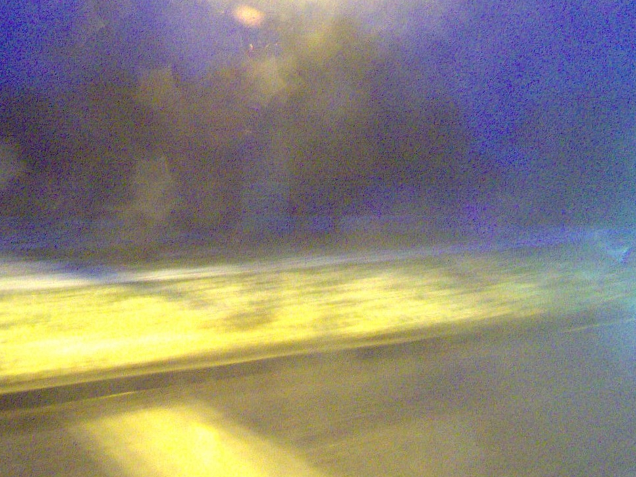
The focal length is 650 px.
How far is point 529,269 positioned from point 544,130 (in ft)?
110

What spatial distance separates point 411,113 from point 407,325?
23.5 m

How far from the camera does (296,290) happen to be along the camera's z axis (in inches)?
412

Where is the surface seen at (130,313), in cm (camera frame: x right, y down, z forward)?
(-230, 89, 778)

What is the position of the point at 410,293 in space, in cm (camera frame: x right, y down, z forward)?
(137, 79, 1014)

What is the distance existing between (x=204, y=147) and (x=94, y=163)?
1532cm

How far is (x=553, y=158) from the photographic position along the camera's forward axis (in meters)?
44.7

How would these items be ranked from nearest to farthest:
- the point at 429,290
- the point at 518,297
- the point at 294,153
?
the point at 518,297 → the point at 429,290 → the point at 294,153

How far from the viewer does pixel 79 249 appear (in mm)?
17418

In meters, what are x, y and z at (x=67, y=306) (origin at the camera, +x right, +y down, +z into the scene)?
(-3.26, 0.86, 8.13)

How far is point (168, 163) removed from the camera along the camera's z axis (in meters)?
35.8

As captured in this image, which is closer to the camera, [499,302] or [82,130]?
[499,302]

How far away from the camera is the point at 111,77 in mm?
16740

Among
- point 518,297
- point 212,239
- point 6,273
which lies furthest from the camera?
point 212,239

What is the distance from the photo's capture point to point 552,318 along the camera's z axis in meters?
8.60

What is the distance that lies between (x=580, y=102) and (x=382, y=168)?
17956 millimetres

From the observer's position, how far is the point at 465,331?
762 cm

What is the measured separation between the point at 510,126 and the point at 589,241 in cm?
2197

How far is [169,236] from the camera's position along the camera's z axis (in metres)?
23.2

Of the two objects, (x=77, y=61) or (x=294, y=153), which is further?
(x=294, y=153)

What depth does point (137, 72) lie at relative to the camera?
56.0 ft

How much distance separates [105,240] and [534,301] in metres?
15.3

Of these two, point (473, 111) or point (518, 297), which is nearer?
point (518, 297)
